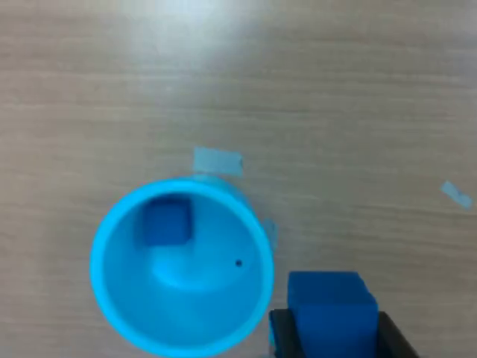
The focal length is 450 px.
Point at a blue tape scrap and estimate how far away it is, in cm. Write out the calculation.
Position in the image: (464, 201)
Opposite edges: (442, 184), (471, 205)
Size in pixels = √((471 - 442)² + (205 - 184)²) = 36 px
True size ≈ 2.4 cm
Depth = focal length · true size / size in pixels = 450 · 2.4 / 36 = 30.0 cm
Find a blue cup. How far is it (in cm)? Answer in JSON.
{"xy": [189, 298], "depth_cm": 30.6}
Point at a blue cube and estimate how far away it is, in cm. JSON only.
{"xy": [332, 331], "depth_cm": 14.4}
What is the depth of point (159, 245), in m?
0.286
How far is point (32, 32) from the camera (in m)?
0.298
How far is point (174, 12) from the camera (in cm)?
29.2
